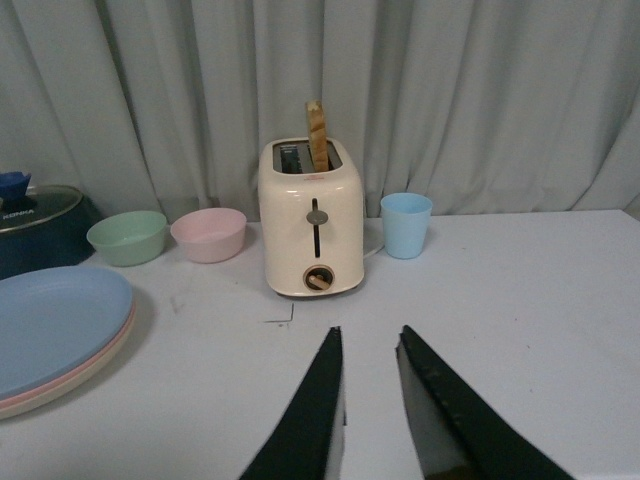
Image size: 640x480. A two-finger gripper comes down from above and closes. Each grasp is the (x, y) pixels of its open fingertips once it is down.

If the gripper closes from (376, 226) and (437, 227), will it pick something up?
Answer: Yes

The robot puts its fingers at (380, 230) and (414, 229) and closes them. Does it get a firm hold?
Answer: No

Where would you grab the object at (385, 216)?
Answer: [[375, 225], [434, 230]]

